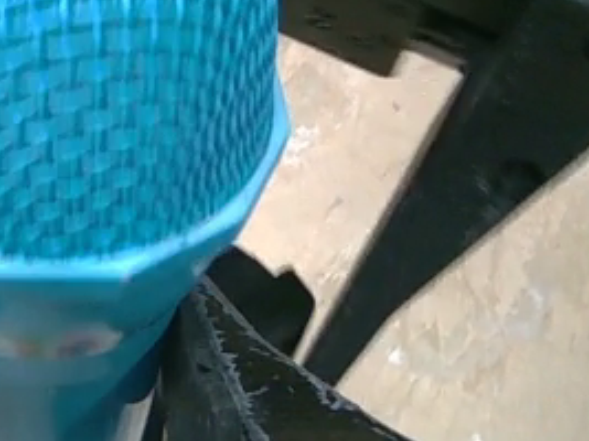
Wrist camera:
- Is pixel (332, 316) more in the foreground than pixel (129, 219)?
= no
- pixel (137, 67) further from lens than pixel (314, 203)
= no
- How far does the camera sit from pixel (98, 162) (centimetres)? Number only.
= 8
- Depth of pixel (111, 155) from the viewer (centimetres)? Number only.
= 8
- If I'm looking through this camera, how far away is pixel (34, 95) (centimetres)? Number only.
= 7
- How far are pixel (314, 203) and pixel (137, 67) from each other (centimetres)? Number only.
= 46
